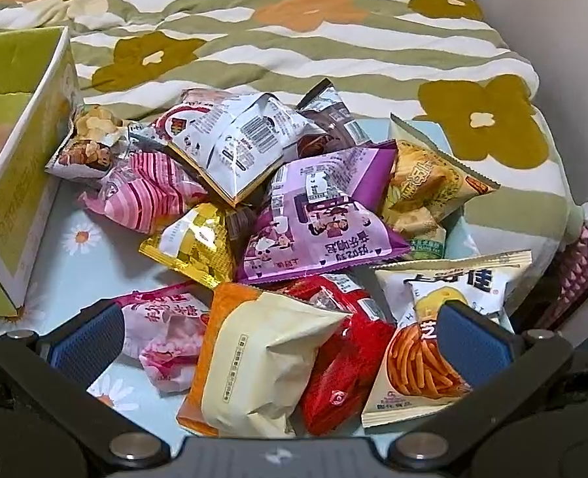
How far back from the lens is pixel <174, 55>? Answer in millimetres.
Answer: approx. 967 mm
Depth estimate for pixel <468, 19>, please. Answer in millimetres.
Answer: approx. 1090 mm
Going by depth from the camera, is pixel <203, 5> the nearer one relative to pixel <113, 172>?
Answer: nope
Would you say pixel <345, 408> sits under 800 mm away from the camera?
Answer: yep
How far would I have to move to get from pixel <113, 172> to pixel <225, 344> in a straight line? Answer in millimetres.
Answer: approx. 195 mm
